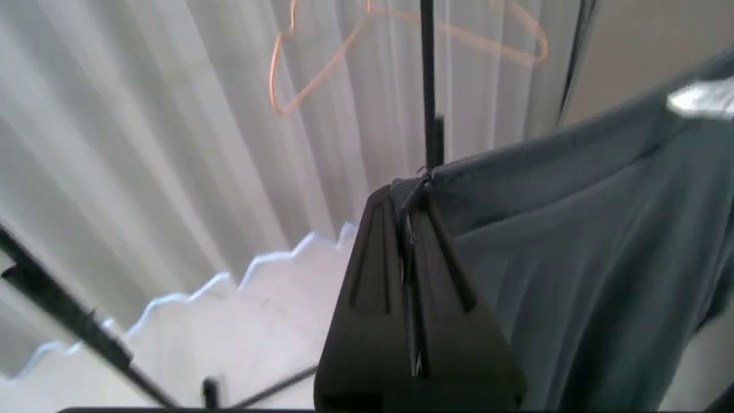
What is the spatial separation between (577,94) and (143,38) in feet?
4.881

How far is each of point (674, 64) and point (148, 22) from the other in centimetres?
150.8

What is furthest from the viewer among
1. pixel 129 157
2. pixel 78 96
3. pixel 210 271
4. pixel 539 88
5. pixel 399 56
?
pixel 539 88

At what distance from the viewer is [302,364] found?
3.777ft

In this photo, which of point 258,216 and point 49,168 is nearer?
point 49,168

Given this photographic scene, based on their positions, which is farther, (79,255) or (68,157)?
(79,255)

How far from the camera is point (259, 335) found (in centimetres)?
124.9

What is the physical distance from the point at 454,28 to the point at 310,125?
23.57 inches

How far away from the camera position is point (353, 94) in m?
1.238

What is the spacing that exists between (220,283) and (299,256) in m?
0.319

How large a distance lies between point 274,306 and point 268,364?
8.62 inches

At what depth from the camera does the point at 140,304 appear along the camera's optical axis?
1.354m

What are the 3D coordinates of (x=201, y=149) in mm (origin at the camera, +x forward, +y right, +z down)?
(1176, -517, -185)

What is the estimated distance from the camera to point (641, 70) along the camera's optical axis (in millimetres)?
1211

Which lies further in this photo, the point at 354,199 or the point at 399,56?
the point at 354,199

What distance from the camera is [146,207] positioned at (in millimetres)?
1179

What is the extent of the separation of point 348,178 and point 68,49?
89.6cm

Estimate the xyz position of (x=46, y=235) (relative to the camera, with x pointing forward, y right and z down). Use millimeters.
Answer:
(1077, -931, 81)

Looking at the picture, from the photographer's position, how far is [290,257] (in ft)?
4.946

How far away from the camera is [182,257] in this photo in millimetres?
1331

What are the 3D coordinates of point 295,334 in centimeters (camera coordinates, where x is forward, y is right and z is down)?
(123.5, -23.0, 41.9)

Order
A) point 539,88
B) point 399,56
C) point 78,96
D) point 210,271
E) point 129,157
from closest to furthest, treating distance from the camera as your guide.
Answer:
1. point 78,96
2. point 129,157
3. point 399,56
4. point 210,271
5. point 539,88

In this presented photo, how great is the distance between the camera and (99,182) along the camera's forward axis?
108.0 centimetres
